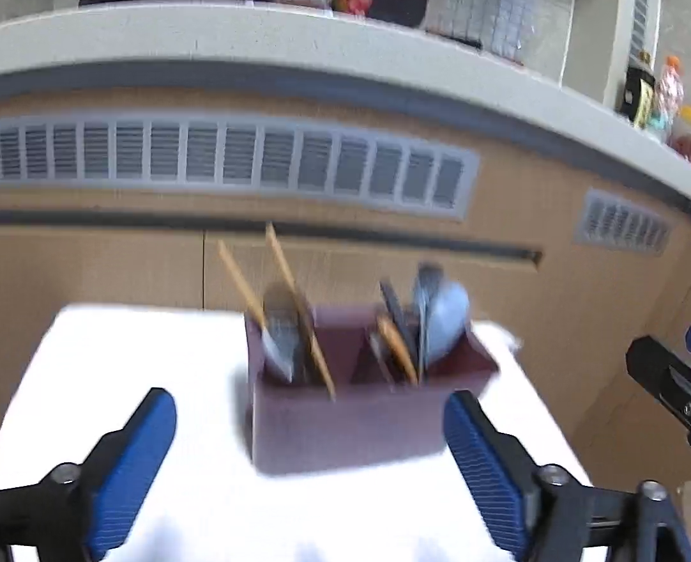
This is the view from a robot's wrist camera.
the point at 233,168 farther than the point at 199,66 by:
2.3 inches
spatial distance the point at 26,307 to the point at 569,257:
29.5 inches
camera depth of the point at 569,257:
20.0 inches
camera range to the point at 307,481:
11.0 inches
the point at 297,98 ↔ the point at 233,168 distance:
3.6 inches
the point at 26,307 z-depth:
14.9 inches
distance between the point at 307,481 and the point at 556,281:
17.8 inches
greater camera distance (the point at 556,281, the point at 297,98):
the point at 556,281
